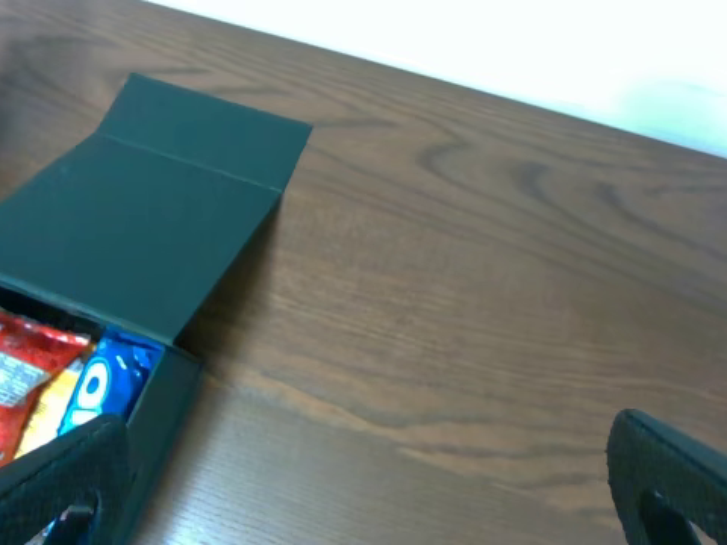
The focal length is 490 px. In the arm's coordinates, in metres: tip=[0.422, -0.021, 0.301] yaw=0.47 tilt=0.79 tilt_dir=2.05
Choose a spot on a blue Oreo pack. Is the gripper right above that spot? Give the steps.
Blue Oreo pack: pixel (126, 356)
Where the gripper would land: (365, 453)
Offset right in the image ≈ -0.164 m
Offset up in the image ≈ 0.060 m
Image right, in the arm's axes = (cos(yaw), sin(yaw)) = (cos(0.47), sin(0.47)) = (0.892, 0.453)
Image up, in the arm's axes = (-sin(yaw), cos(yaw)) = (-0.453, 0.892)
Move = offset right × image right + offset up × image up = -0.164 × (0.892, 0.453) + 0.060 × (-0.453, 0.892) = (-0.173, -0.021) m
New position = tip + move = (0.422, -0.021) + (-0.173, -0.021) = (0.249, -0.042) m
Distance to move = √((-0.173)² + (-0.021)²) = 0.174 m
Lined up (within 0.02 m)? 0.174 ≥ 0.02, so no
